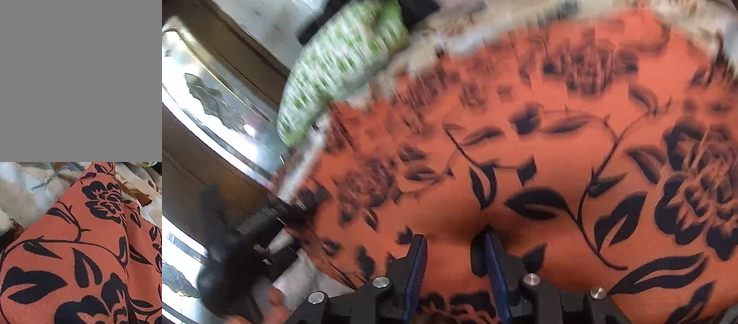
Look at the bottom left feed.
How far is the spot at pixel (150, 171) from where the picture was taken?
42.3 centimetres
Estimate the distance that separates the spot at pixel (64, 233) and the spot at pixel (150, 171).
41.3 centimetres
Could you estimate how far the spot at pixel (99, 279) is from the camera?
9.1 centimetres
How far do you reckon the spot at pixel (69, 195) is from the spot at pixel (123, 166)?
30.1 centimetres
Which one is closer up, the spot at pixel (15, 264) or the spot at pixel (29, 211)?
The spot at pixel (15, 264)
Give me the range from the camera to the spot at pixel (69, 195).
14.7 centimetres
